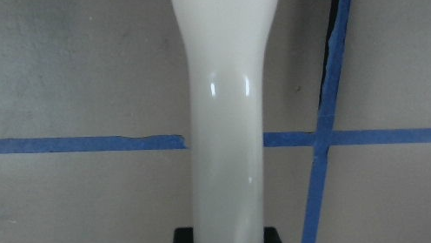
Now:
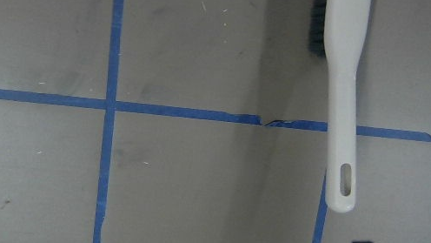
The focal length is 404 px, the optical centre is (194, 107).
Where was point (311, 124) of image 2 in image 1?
[275, 140]
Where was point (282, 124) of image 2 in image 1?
hidden
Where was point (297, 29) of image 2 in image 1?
out of view
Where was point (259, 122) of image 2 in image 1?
[182, 146]
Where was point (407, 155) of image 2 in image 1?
out of view
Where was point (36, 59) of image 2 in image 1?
out of view
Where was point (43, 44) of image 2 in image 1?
out of view
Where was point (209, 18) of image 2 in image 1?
out of view
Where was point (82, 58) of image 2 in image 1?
out of view
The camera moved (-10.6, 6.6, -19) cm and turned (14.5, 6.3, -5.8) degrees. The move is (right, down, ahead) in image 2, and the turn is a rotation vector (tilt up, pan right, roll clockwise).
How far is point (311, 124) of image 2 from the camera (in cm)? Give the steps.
Same point in image 1: (275, 140)
Lens distortion: small
Without the rotation = (275, 140) rotated by (-14.5, -6.3, 5.8) degrees = (224, 252)
Parallax in y = 252 - 124 = 128 px
Pixels from centre = 252 - 107 = 145 px
Depth = (focal length × move down - pixels from centre × move ahead) / parallax = (404 × 6.6 - 145 × (-19)) / 128 = (2666.4 - (-2755)) / 128 = 5421.4 / 128 = 42.4 cm
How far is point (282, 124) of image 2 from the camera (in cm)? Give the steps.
Same point in image 1: hidden, so can't triangulate
Depth ≈ 42.1 cm
